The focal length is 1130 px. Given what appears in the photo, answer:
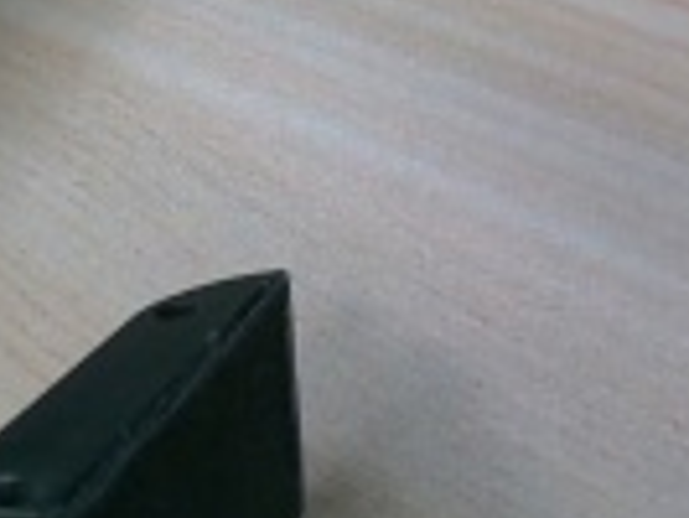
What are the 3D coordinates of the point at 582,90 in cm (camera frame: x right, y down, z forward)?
(2.7, -1.9, 12.5)

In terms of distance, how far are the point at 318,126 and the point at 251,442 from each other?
0.056m

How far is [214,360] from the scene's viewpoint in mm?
77

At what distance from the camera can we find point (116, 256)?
12.8cm

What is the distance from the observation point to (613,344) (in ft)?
0.363

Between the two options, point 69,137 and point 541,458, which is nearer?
point 541,458

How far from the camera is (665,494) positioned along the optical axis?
103 mm

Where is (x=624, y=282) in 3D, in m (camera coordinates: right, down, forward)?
(0.029, 0.002, 0.114)

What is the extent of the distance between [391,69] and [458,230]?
0.023 metres

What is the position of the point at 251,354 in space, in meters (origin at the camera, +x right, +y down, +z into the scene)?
(-0.006, 0.007, 0.082)

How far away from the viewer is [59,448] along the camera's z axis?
6.8 centimetres

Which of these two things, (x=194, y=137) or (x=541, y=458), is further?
(x=194, y=137)

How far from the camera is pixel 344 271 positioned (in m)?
0.121

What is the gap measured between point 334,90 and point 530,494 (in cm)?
5.3

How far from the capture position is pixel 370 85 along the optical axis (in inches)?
5.18

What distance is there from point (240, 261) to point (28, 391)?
24 mm

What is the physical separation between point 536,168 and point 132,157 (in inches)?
1.76

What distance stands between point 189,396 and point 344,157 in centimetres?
5.9

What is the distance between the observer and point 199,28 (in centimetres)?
14.0

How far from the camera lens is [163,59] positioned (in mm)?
139
